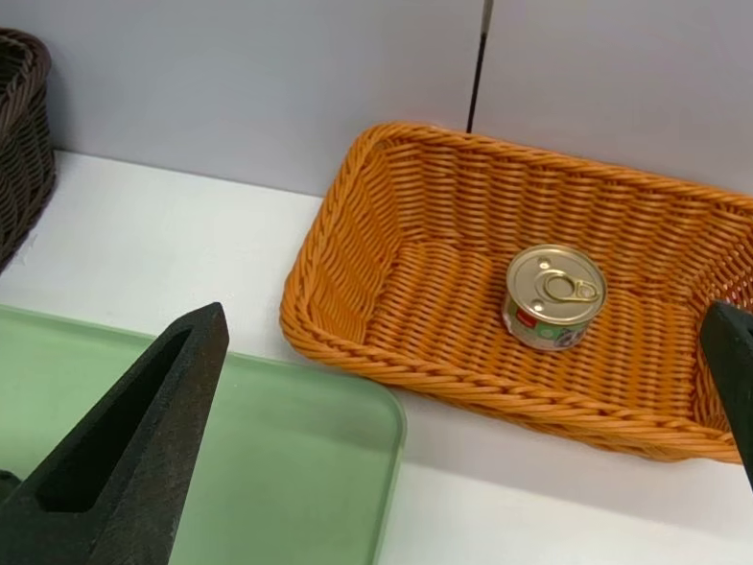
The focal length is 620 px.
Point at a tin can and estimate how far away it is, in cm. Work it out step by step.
Pixel: (554, 294)
Endpoints: (549, 350), (560, 245)
Size in pixels = √((560 − 549)² + (350 − 245)²) = 106 px
Actual size ≈ 7.5 cm
Distance from the camera = focal length × actual size / size in pixels = 620 × 7.5 / 106 = 43.9 cm
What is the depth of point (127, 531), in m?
0.076
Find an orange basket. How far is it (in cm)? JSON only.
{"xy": [403, 289], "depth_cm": 45.0}
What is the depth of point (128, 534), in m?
0.076
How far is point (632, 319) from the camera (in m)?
0.446
